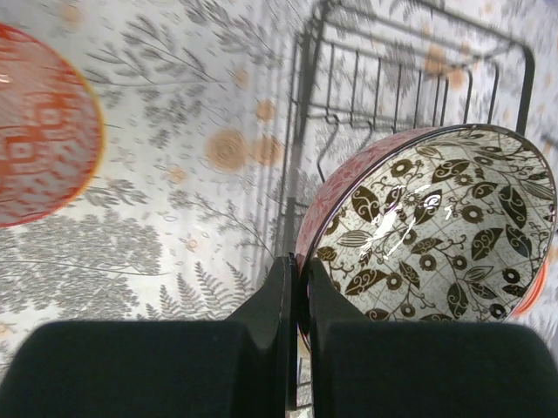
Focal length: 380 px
[INFO] nearer the camera, the point at [17, 142] or the point at [76, 259]: point at [17, 142]
[INFO] the point at [316, 219] or the point at [154, 296] farther away: point at [154, 296]
[INFO] the point at [154, 296] distance from the point at [316, 219] (centimeters): 27.0
[INFO] spatial distance the point at [17, 142] to the point at [143, 295] (centimeters): 15.7
[INFO] closer to viewer the point at [144, 337] vs the point at [108, 291]: point at [144, 337]
